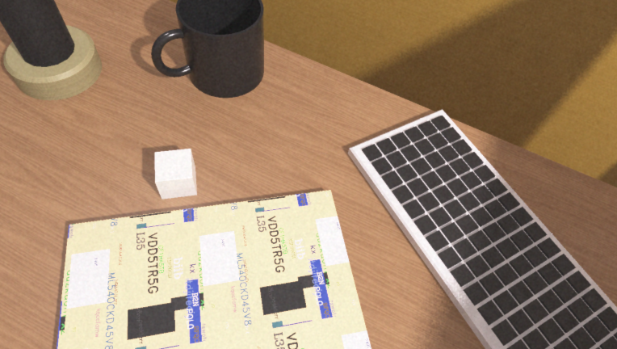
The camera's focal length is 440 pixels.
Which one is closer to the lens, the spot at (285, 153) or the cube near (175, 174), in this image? The cube near (175, 174).
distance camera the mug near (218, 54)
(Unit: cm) ~45.6 centimeters.
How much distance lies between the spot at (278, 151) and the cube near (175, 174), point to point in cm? ~11.5 centimeters.
